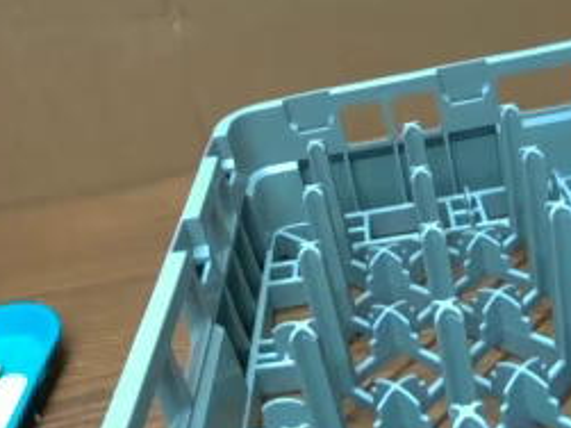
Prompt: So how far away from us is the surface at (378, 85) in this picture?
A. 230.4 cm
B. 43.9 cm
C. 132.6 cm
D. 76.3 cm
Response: B. 43.9 cm

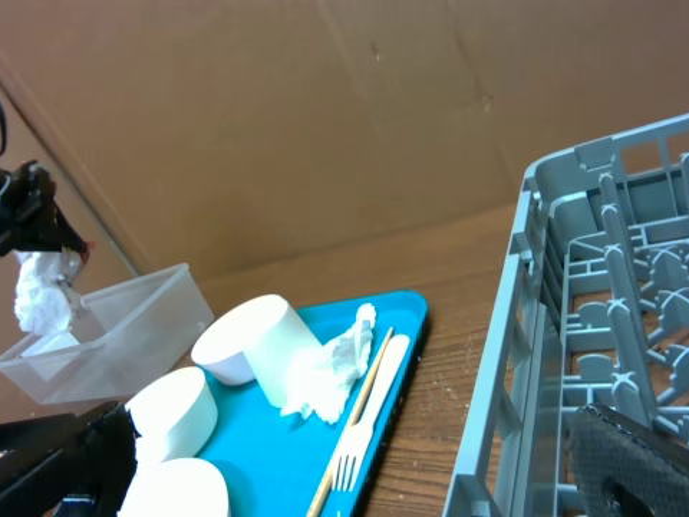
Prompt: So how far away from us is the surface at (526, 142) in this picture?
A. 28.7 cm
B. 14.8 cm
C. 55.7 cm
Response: C. 55.7 cm

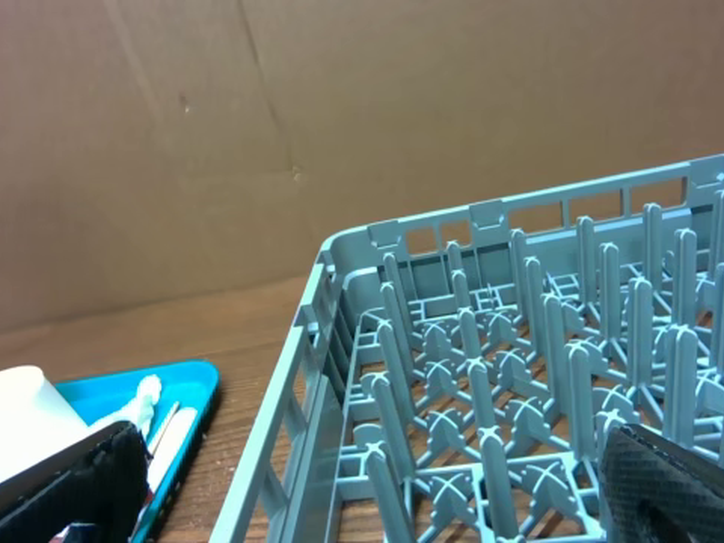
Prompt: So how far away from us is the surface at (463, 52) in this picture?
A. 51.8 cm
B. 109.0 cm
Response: A. 51.8 cm

